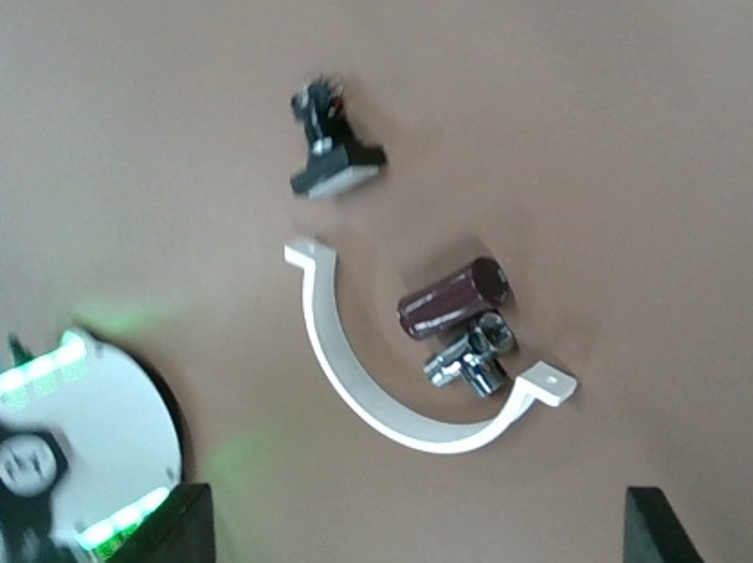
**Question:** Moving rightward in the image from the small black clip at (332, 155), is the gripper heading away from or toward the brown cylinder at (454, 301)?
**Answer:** toward

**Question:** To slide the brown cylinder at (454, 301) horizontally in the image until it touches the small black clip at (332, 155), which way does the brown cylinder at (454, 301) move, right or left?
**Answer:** left

